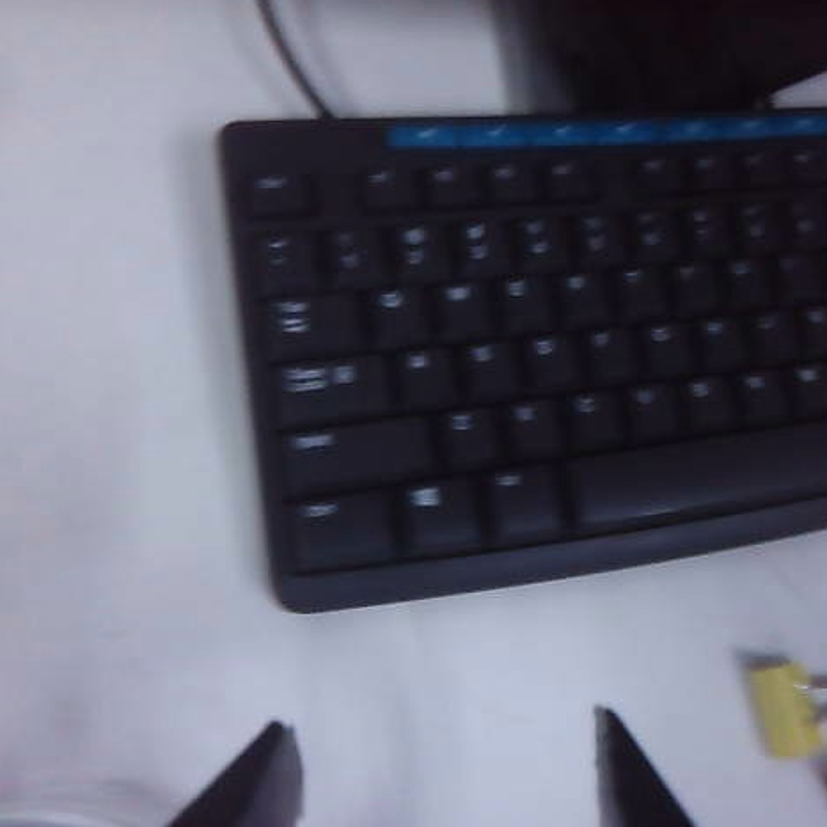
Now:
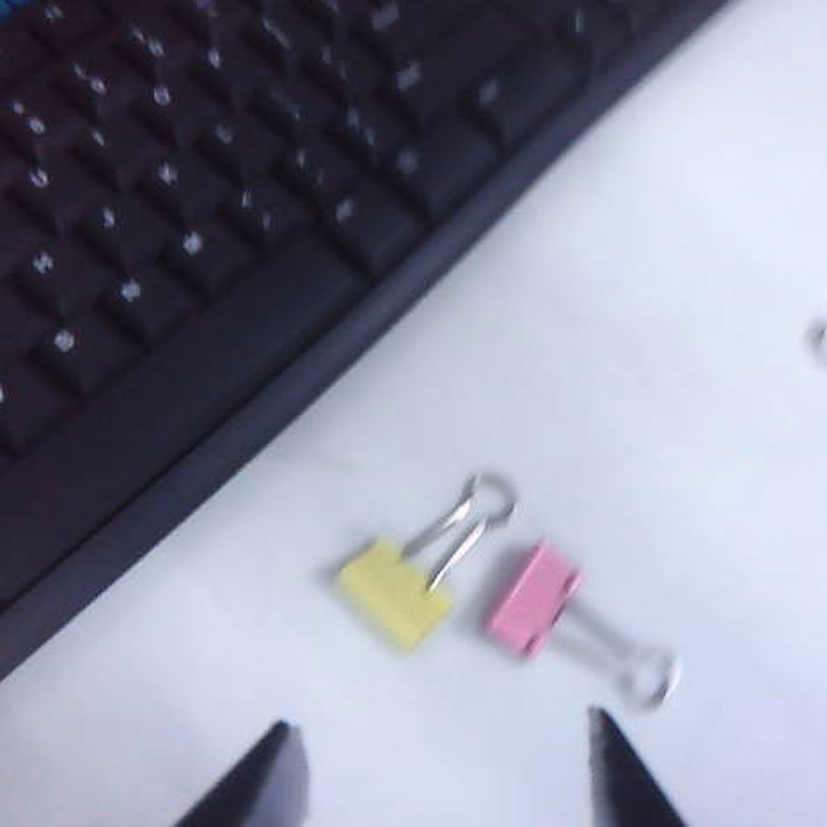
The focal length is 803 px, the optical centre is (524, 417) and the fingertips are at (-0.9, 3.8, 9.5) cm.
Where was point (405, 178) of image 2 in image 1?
out of view
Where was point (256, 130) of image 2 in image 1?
out of view
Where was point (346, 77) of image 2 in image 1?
out of view
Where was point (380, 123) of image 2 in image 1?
out of view
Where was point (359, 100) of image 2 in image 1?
out of view
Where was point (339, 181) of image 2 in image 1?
out of view
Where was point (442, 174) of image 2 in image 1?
out of view
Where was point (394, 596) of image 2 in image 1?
[781, 711]
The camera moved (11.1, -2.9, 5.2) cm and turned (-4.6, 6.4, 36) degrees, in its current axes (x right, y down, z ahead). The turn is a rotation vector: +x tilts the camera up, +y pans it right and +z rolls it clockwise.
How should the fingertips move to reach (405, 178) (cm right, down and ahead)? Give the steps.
In image 1: out of view, so can't triangulate
Depth ≈ 21.5 cm
Right of the camera = (x - centre x) · depth / focal length = (405 - 524) · 21.5 / 803 = -3.2 cm
Down from the camera = (y - centre y) · depth / focal length = (178 - 417) · 21.5 / 803 = -6.4 cm
From the fingertips = (right, down, depth) - fingertips = (-3.2, -6.4, 21.5) - (-0.9, 3.8, 9.5) = (-2.3, -10.2, 12.0) cm
Between the fingers? no
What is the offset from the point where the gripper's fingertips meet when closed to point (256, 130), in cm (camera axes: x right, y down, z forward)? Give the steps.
In image 1: out of view, so can't triangulate
Depth ≈ 21.1 cm
Right of the camera = (x - centre x) · depth / focal length = (256 - 524) · 21.1 / 803 = -7.0 cm
Down from the camera = (y - centre y) · depth / focal length = (130 - 417) · 21.1 / 803 = -7.5 cm
From the fingertips = (right, down, depth) - fingertips = (-7.0, -7.5, 21.1) - (-0.9, 3.8, 9.5) = (-6.1, -11.3, 11.6) cm
Between the fingers? no
